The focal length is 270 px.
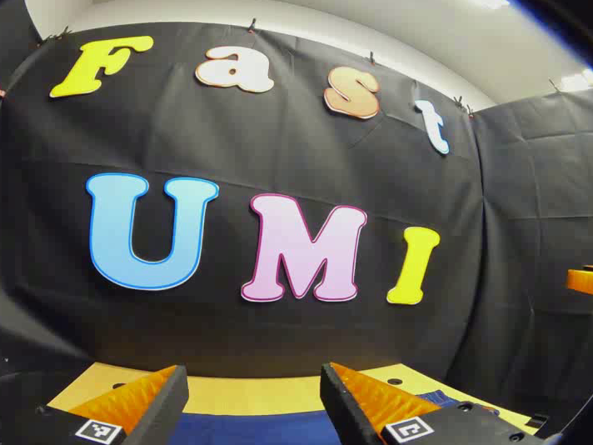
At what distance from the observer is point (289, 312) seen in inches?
27.42

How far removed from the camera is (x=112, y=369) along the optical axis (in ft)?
1.773

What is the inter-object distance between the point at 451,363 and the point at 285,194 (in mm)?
1042

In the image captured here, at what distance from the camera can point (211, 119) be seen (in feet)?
2.046

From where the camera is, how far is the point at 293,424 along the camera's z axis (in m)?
0.461

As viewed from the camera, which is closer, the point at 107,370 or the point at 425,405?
the point at 425,405

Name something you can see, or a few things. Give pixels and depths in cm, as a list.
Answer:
- yellow table (255,397): 59.4 cm

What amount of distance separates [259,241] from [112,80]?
69.0cm

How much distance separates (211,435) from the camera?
1.217ft

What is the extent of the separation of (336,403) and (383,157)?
2.641 feet

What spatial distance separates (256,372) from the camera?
69.0 centimetres

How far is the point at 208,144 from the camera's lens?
62.0 centimetres

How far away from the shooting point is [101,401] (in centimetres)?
6.9

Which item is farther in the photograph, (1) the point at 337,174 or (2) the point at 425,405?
(1) the point at 337,174

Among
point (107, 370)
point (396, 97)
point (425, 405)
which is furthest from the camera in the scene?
point (396, 97)

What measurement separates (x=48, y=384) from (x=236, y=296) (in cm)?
68.4

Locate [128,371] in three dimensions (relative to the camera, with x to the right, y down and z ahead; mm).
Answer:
(-488, 503, 561)

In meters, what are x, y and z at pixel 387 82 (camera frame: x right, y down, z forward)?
(0.359, -0.592, 0.825)
